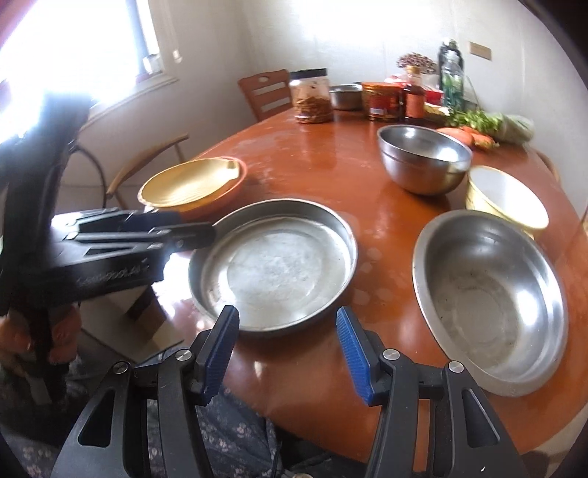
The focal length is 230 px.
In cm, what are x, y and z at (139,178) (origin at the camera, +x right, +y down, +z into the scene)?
(-71.8, -34.8, 87.5)

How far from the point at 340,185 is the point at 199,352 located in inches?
9.69

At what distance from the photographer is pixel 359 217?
0.223m

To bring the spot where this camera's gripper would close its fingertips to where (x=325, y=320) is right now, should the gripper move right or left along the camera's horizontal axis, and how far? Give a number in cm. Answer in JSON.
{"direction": "right", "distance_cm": 2.4}

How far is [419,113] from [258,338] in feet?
1.828

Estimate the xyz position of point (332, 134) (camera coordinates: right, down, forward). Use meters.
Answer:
(0.085, -0.232, 0.405)

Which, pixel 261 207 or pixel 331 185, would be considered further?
pixel 331 185

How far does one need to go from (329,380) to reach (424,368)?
71 millimetres

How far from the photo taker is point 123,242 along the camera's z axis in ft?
0.342

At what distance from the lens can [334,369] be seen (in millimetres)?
128

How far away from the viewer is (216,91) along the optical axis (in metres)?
1.045

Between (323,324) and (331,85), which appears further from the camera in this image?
(331,85)

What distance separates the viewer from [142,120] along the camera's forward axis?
0.778 m

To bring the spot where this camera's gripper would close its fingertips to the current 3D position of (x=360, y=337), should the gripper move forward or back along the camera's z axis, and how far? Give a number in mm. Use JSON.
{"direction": "back", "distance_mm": 41}

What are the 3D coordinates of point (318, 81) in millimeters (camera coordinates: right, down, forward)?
(64, -383, 403)

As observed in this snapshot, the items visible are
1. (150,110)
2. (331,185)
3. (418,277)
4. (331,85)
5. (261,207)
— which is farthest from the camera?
(331,85)

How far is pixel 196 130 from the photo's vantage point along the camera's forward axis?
3.484 feet

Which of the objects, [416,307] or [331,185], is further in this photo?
[331,185]

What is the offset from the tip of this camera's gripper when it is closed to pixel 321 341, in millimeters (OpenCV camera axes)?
(20, 24, 14)

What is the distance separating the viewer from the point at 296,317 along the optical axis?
0.152 meters

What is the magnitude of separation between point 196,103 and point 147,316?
123.2cm

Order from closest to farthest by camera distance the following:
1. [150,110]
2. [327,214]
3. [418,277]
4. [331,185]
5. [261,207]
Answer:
[418,277] < [327,214] < [261,207] < [331,185] < [150,110]

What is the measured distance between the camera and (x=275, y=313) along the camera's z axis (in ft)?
0.521

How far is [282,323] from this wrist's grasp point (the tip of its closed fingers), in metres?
0.026

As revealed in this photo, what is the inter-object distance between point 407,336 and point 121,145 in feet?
3.867

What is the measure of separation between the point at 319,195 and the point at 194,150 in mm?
1138

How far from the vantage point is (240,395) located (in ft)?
0.405
